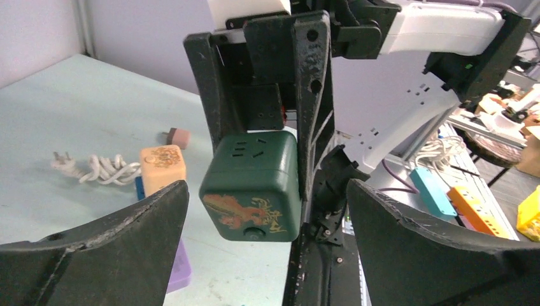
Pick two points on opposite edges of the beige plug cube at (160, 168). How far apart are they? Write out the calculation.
True size ≈ 5.7 cm
Edge pixels: (141, 173), (184, 164)
Apparent size = √((184 − 141)² + (173 − 164)²) = 44 px
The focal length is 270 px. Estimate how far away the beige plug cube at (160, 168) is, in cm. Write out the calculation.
Distance from the camera = focal length × true size / apparent size = 270 × 5.7 / 44 = 35.0 cm
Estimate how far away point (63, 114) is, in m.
0.600
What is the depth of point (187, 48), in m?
0.203
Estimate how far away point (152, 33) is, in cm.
76.9
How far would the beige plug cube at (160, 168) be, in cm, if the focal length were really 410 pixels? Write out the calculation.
Distance from the camera = focal length × true size / apparent size = 410 × 5.7 / 44 = 53.1 cm
